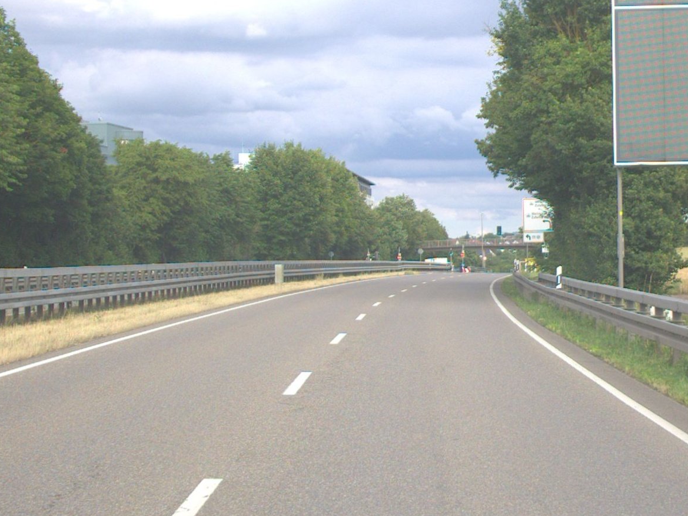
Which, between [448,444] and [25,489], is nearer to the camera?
[25,489]

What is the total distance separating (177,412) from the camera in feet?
61.2

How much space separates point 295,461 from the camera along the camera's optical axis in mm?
14594

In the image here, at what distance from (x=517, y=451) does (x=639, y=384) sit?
7.97 metres

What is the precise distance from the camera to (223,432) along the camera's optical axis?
16.6m

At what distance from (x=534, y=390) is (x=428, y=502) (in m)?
9.83

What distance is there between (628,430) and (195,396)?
5.07m

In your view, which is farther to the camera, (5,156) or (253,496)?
(5,156)

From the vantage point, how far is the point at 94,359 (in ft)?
88.1

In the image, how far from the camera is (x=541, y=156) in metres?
70.1

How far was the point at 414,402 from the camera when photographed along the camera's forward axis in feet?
64.9

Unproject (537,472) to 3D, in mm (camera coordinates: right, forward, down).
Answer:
(1322, 13728, 1458)

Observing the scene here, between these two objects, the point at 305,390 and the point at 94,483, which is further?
the point at 305,390

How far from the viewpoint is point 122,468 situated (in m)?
13.9

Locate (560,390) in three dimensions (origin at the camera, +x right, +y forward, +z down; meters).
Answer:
(2.35, 21.79, 1.43)

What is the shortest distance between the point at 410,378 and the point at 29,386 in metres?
4.64

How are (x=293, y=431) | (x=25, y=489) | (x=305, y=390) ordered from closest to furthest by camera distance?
1. (x=25, y=489)
2. (x=293, y=431)
3. (x=305, y=390)

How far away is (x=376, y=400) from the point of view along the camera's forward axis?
20407mm

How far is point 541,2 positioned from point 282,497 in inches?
2214

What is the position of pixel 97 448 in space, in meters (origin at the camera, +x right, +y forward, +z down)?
(-1.86, 15.31, 1.43)

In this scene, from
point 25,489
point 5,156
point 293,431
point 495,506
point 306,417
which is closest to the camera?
point 495,506

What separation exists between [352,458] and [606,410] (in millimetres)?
5051

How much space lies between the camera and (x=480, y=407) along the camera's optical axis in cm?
1956
